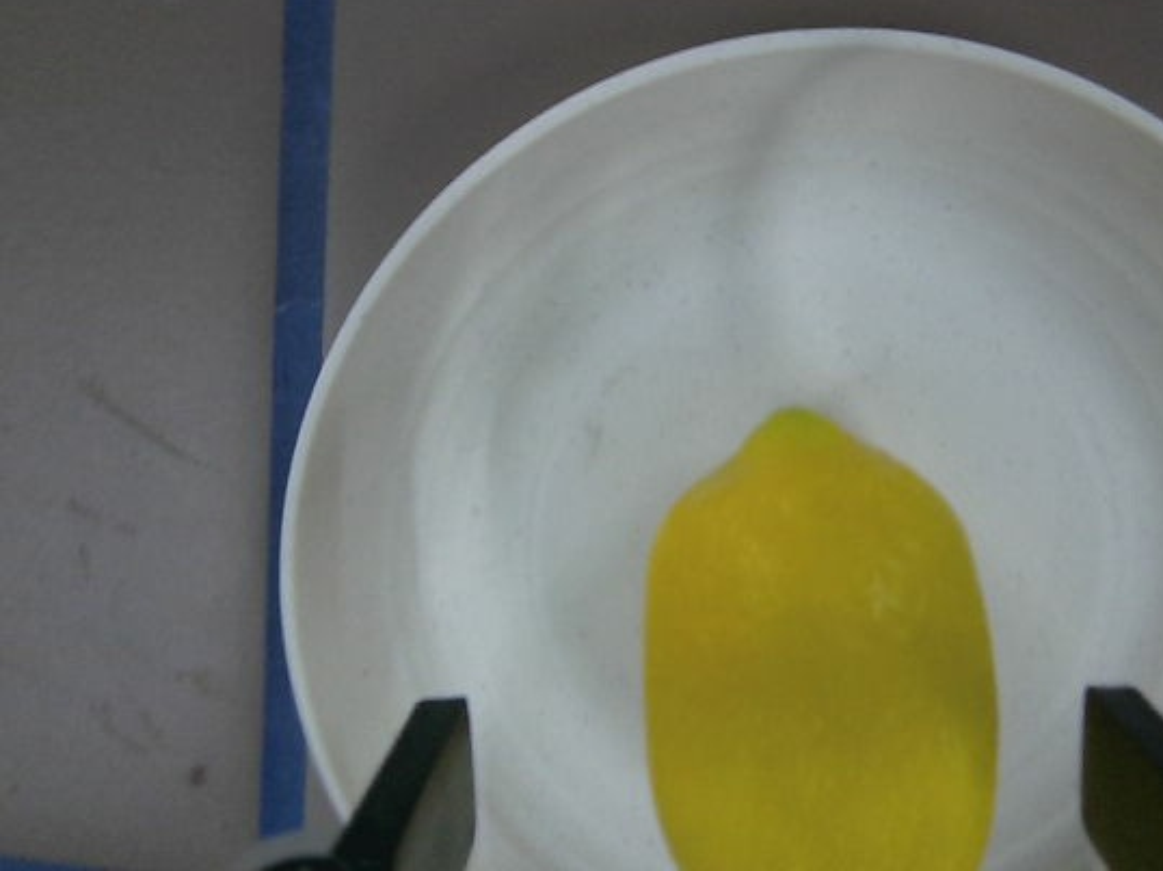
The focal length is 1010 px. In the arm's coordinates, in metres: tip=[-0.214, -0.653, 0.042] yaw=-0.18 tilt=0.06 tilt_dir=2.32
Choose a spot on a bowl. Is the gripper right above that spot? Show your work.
Bowl: pixel (924, 238)
Spot straight below the gripper: (770, 714)
Gap right in the image ≈ 0.031 m
Gap up in the image ≈ 0.075 m
Image right, in the arm's axes = (cos(yaw), sin(yaw)) = (cos(-0.18), sin(-0.18)) = (0.984, -0.179)
Image up, in the arm's axes = (-sin(yaw), cos(yaw)) = (0.179, 0.984)
Move = gap right × image right + gap up × image up = 0.031 × (0.984, -0.179) + 0.075 × (0.179, 0.984) = (0.044, 0.068) m
Goal = tip + move = (-0.214, -0.653) + (0.044, 0.068) = (-0.170, -0.585) m
Length of the move = √(0.044² + 0.068²) = 0.081 m
Lined up (within 0.02 m)? 0.081 ≥ 0.02, so no
